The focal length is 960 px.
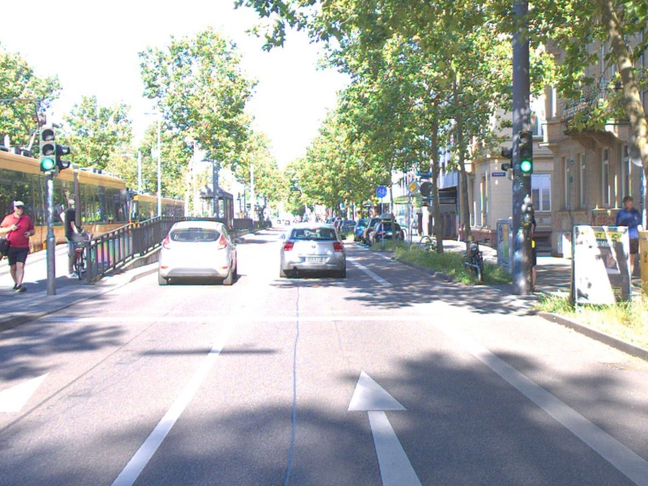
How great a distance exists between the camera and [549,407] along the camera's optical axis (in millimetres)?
7783

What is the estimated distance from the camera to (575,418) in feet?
23.9

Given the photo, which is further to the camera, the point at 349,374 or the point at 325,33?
the point at 325,33

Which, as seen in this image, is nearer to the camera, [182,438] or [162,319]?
[182,438]

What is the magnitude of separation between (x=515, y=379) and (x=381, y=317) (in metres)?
6.33

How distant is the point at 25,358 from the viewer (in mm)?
10937

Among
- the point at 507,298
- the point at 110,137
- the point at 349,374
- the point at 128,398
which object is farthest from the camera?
the point at 110,137

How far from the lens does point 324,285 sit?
78.3 feet

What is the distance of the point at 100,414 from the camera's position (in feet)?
25.2

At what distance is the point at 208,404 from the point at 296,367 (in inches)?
83.0

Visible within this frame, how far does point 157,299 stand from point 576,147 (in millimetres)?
20426

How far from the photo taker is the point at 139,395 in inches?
334

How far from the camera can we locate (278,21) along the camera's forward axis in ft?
44.4

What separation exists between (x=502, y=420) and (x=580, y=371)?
8.11 feet

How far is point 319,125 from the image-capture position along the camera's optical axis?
76.5m

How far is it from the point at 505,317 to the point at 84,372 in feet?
24.7

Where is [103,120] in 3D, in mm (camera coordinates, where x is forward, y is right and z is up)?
(79756, -17915, 9575)

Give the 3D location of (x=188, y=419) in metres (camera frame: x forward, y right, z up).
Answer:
(7.43, -1.02, -1.28)

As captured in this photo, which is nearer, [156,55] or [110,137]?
[156,55]

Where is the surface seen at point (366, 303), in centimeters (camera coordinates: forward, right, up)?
(1822, 81, -109)

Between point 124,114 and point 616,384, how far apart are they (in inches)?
2977

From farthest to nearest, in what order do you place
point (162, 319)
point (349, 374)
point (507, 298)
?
point (507, 298)
point (162, 319)
point (349, 374)

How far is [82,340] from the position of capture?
12568 millimetres
